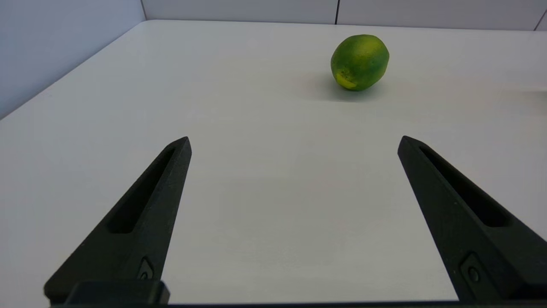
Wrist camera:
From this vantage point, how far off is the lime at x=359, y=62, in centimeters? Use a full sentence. The lime at x=359, y=62 has a depth from the camera of 31.2 cm.
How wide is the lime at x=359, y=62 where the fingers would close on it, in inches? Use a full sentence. The breadth of the lime at x=359, y=62 is about 2.7 in.
